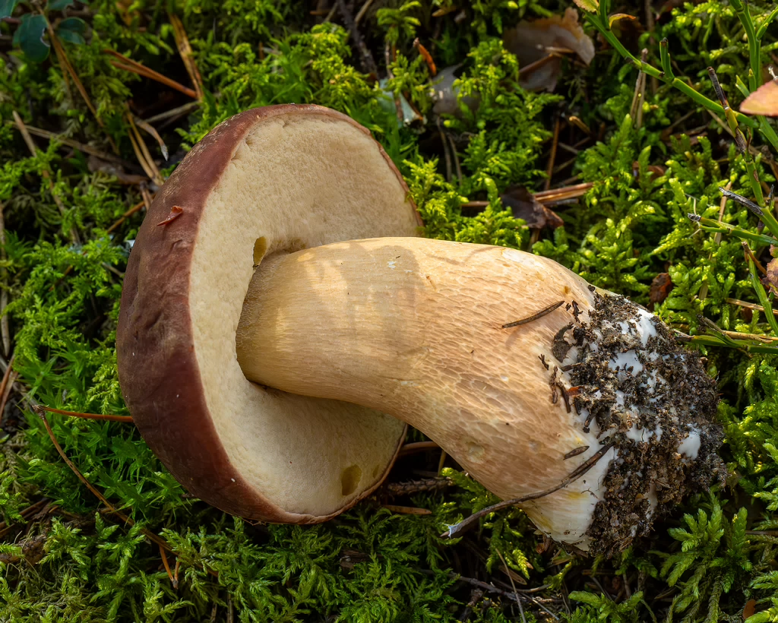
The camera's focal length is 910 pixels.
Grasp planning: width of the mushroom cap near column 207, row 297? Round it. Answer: Around 10 centimeters
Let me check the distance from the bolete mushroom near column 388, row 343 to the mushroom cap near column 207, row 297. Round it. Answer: Around 4 centimeters
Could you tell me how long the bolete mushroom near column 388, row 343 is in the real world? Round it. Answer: Around 15 centimeters
